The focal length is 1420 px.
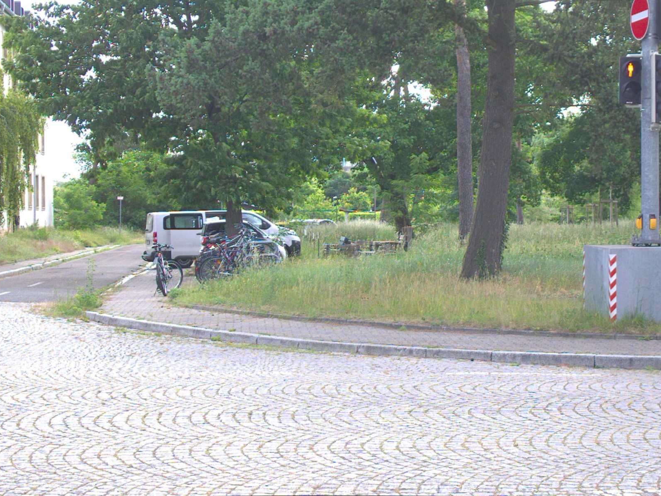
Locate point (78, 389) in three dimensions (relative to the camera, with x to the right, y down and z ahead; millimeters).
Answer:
(-2231, 1246, 12533)

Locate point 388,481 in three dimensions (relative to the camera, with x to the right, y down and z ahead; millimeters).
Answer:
(337, 1351, 8264)

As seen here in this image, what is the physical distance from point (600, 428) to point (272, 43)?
39.4 ft

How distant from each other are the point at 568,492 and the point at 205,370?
6841 mm

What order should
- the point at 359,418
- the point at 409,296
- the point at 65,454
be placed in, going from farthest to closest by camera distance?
1. the point at 409,296
2. the point at 359,418
3. the point at 65,454

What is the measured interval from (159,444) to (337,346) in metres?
7.93

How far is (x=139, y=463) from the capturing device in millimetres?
8851

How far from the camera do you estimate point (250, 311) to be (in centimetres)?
2149

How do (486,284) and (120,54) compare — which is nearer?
(486,284)

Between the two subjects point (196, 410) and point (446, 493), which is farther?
point (196, 410)

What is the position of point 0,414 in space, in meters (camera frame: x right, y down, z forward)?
(-2.53, 1.27, 10.83)

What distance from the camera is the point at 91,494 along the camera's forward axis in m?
7.88

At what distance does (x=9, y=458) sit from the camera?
9.07 metres

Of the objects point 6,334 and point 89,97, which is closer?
point 6,334

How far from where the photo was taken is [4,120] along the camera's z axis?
154 ft

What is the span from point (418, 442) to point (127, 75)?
93.6 ft

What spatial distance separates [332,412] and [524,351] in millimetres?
5671

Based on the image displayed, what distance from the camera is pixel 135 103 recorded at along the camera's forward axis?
36201mm

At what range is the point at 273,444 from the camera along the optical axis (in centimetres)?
960

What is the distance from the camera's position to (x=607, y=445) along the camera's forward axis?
371 inches

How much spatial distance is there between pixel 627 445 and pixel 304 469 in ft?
7.37

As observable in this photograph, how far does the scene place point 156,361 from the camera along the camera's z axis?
1569cm

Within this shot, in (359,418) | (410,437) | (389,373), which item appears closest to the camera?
(410,437)
